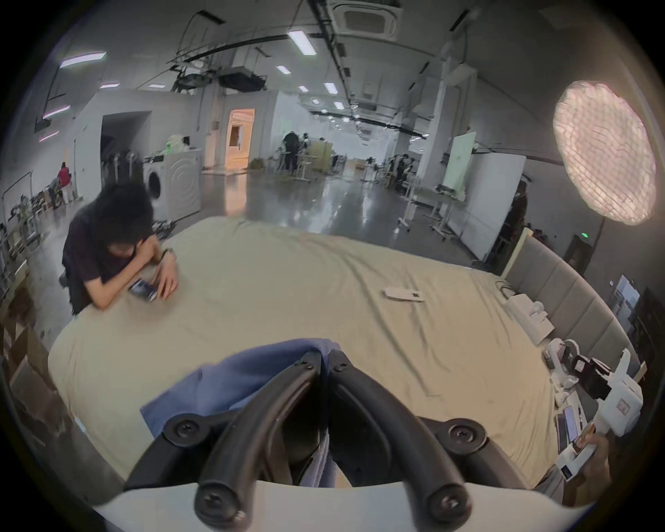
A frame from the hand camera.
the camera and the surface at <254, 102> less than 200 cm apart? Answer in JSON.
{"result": false}

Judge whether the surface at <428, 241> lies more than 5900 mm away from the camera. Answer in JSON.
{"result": false}

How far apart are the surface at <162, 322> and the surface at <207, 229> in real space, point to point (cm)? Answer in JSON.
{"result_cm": 61.9}

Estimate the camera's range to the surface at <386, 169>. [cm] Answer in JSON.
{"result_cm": 598.5}

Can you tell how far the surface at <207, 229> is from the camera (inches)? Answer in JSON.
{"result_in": 34.1}

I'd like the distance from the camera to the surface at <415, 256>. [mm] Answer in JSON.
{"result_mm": 1010}

